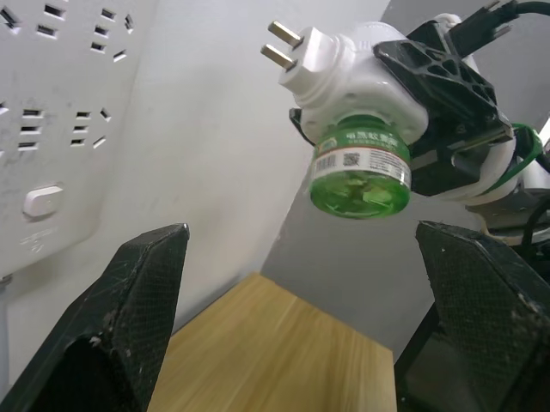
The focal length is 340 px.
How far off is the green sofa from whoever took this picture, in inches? Green sofa not visible.
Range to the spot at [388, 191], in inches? 5.4 inches.
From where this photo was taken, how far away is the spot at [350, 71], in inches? 5.4 inches.
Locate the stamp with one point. No stamp in view.
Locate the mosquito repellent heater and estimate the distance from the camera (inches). [365, 81], 5.3 inches
